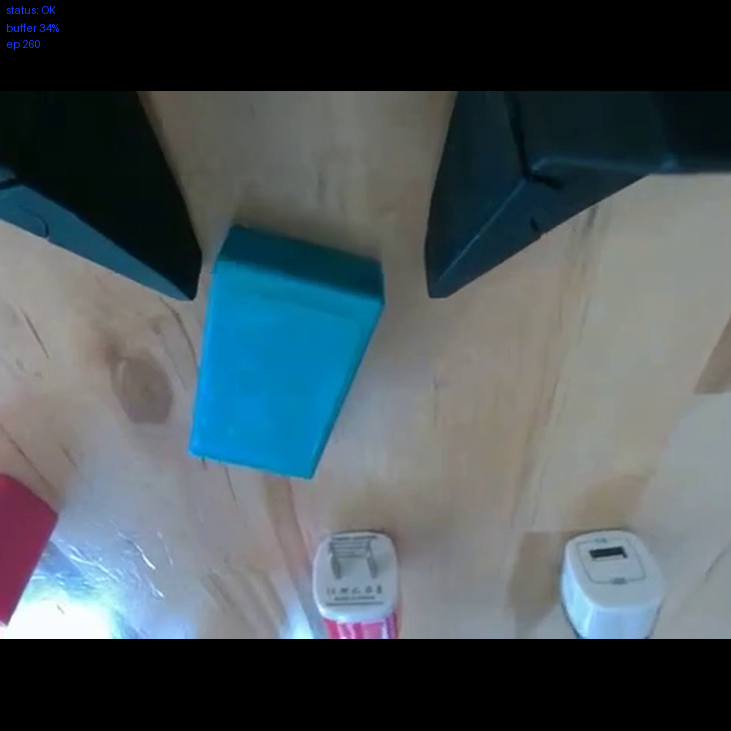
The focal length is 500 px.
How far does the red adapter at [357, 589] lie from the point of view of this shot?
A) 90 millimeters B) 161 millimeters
B
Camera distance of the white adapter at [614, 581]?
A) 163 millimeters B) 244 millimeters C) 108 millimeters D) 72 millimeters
A
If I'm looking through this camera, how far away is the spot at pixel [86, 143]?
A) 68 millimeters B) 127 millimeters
A
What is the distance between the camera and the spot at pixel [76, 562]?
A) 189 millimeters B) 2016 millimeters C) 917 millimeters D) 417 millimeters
A
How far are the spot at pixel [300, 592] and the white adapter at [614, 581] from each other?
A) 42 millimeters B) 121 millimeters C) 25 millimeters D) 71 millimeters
B
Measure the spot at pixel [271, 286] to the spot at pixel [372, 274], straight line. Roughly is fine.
21 millimeters
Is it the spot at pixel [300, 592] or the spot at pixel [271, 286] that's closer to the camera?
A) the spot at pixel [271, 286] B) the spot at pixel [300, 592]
A
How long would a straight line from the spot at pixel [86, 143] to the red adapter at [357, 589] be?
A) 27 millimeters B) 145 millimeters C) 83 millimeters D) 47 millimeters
B
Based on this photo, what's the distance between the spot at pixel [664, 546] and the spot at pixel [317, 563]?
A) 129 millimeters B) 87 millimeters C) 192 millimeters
A
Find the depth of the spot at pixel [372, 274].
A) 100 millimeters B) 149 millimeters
A
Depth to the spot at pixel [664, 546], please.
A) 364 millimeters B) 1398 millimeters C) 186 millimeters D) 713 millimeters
C
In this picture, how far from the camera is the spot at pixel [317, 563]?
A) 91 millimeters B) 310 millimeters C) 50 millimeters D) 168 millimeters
D
